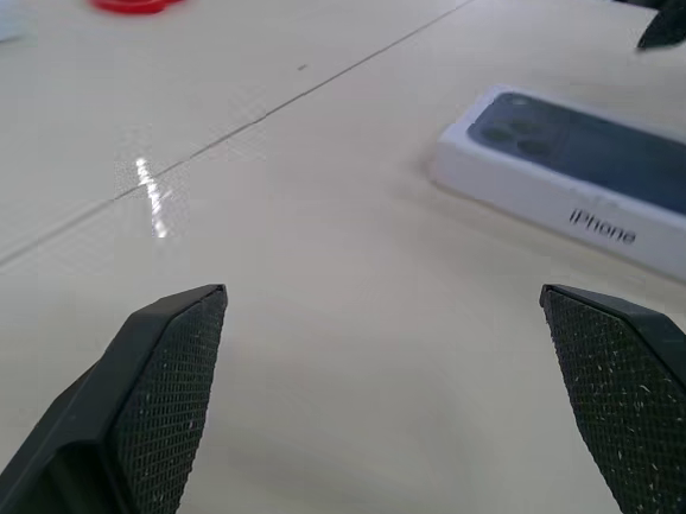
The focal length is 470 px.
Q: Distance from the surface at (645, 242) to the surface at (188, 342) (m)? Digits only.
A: 0.213
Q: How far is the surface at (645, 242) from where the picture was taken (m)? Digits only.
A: 0.213
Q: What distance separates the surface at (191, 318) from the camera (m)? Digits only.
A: 0.083
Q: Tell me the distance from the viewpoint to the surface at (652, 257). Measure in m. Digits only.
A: 0.215
